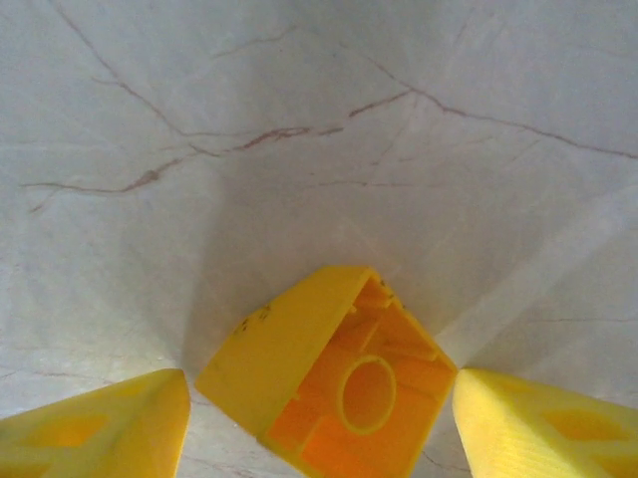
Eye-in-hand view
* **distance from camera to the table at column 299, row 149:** 6.5 cm
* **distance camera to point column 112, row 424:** 6.6 cm
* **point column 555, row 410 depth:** 6.9 cm
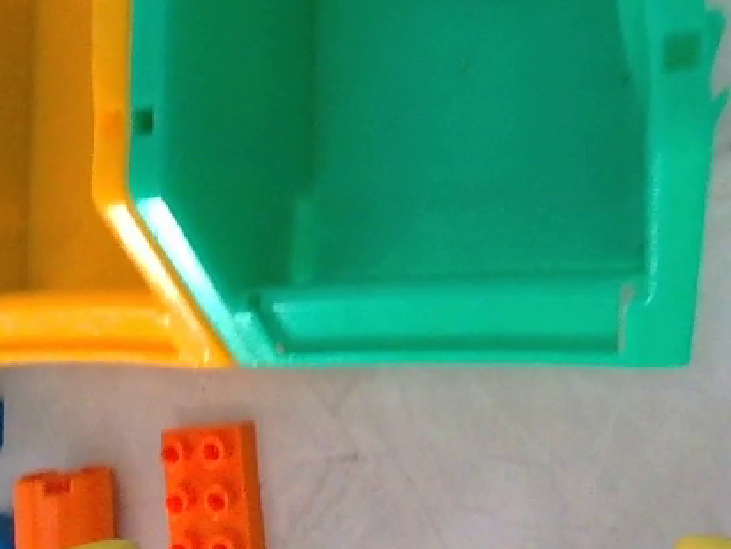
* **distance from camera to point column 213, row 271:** 17.6 cm
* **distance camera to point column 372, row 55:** 22.5 cm
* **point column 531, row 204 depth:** 20.3 cm
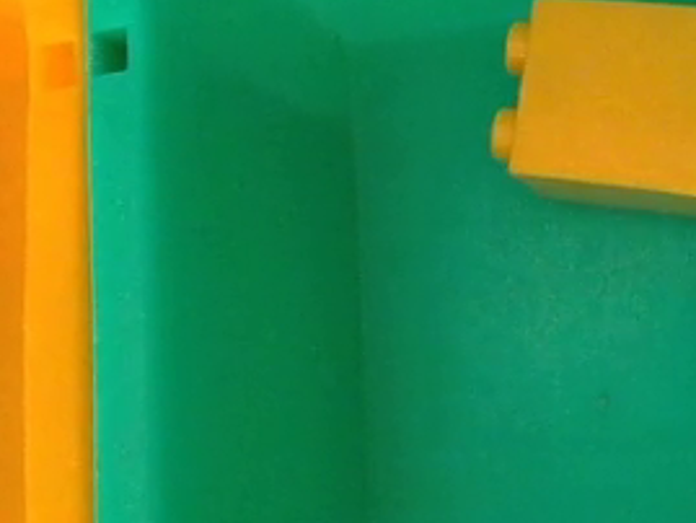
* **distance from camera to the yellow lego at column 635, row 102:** 16.5 cm
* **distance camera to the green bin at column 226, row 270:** 16.6 cm
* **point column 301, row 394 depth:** 18.7 cm
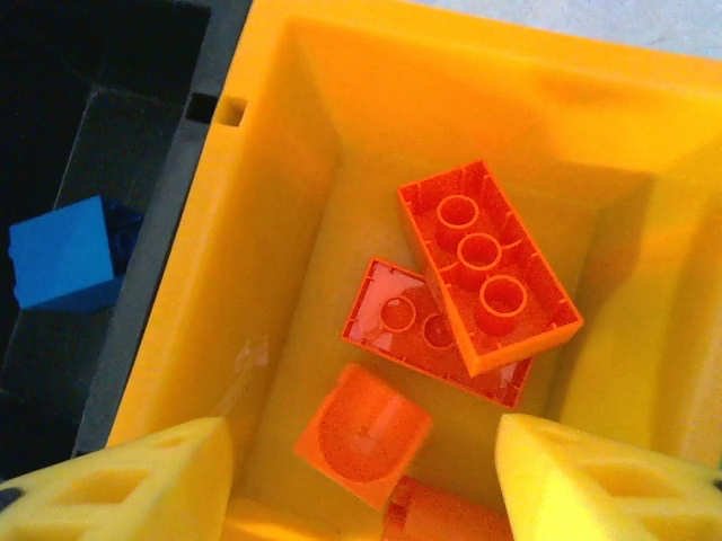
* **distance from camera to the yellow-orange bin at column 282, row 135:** 11.6 cm
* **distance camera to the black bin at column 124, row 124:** 19.5 cm
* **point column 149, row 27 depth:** 12.9 cm
